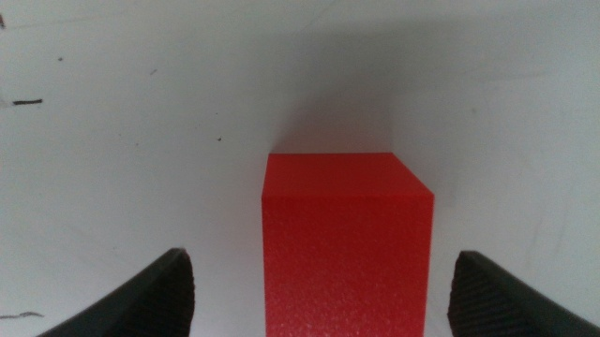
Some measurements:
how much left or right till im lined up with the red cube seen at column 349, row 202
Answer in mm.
right: 8 mm
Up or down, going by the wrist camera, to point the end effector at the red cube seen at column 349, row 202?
up
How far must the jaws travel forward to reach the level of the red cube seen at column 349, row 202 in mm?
13 mm
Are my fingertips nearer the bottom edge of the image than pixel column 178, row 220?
yes
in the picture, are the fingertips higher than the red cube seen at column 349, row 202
no
